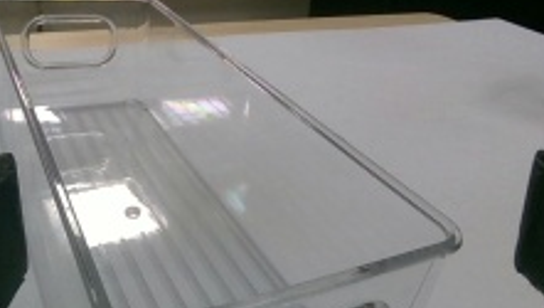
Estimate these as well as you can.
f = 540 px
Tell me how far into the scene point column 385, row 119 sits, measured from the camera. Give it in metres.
The camera is 0.402 metres from point column 385, row 119.
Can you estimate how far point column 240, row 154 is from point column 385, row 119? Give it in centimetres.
Around 18.1 centimetres, point to point.
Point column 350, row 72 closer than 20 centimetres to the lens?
No.
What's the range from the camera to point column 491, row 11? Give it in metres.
Depth: 1.456 metres.
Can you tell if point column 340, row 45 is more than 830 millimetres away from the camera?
No.
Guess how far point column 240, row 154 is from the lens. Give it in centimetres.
I'd say 25.2 centimetres.
